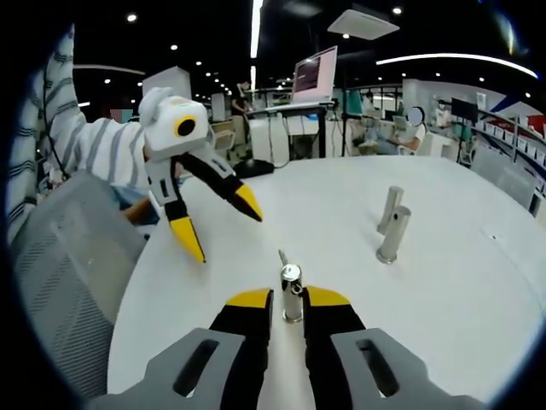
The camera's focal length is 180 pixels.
(1) For this photo, is the pin located at <292, 295> or point <182, 218> closer to the camera?
Solution: pin located at <292, 295>
(2) For this photo, is point <290, 276> or point <299, 109> closer to the camera?
Solution: point <290, 276>
(3) For this photo, is point <133, 254> or point <221, 286> closer to the camera?
Solution: point <221, 286>
